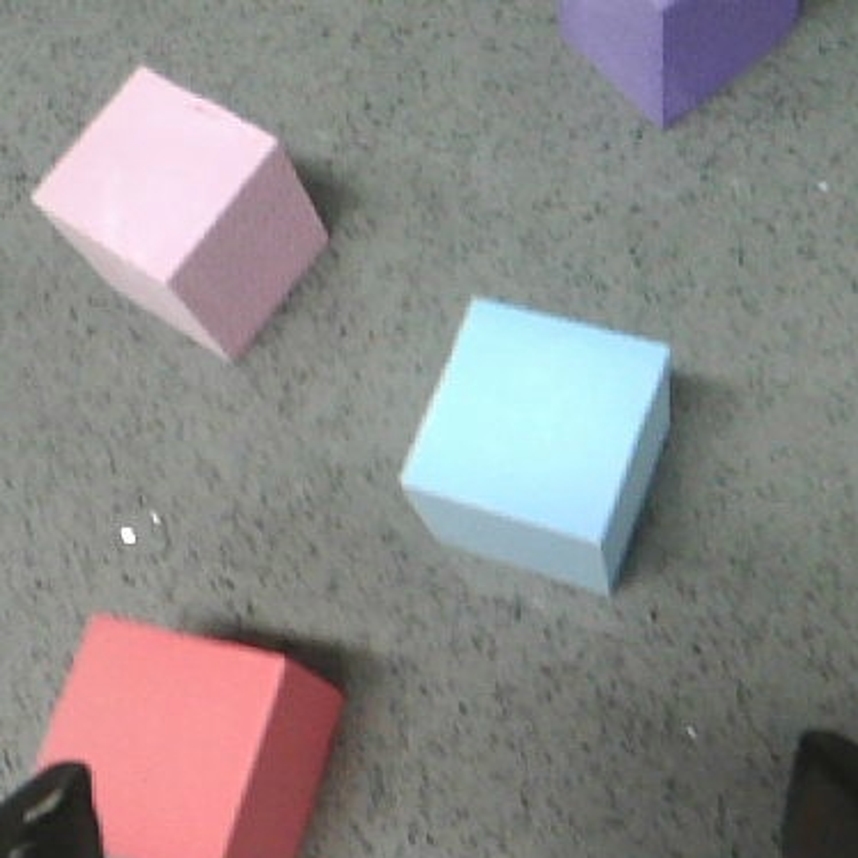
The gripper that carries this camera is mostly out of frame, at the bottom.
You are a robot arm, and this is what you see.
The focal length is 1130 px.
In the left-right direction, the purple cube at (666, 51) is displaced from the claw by 2.7 in to the right.
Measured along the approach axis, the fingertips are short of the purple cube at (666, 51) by 11.7 in.
